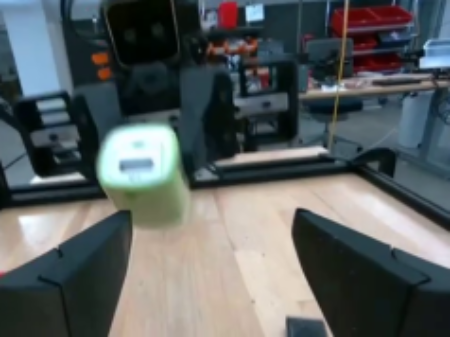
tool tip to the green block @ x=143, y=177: 29 millimeters
